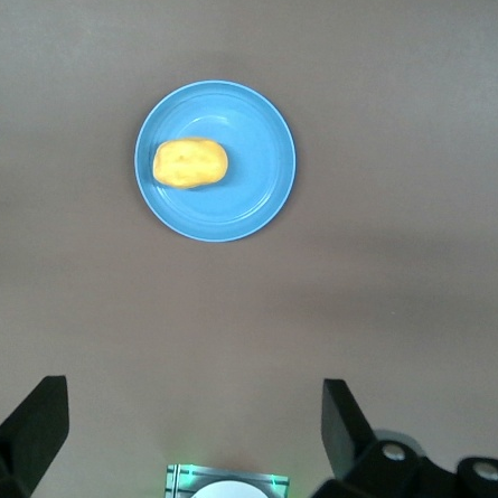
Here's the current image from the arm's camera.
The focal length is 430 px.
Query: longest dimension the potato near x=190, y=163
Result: 0.089m.
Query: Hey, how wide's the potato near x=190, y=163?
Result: 0.059m.
